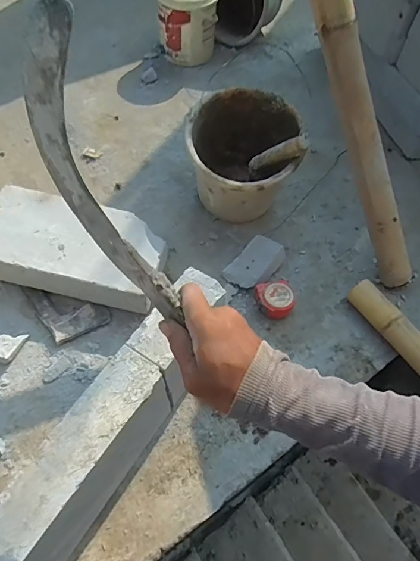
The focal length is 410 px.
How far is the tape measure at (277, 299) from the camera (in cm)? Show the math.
Edge pixels: (255, 299), (294, 299)
Actual span ≈ 8.2 cm
Apparent span = 294 − 255 = 39 px
Depth = focal length × actual span ÷ apparent span = 410 × 8.2 ÷ 39 = 86.2 cm
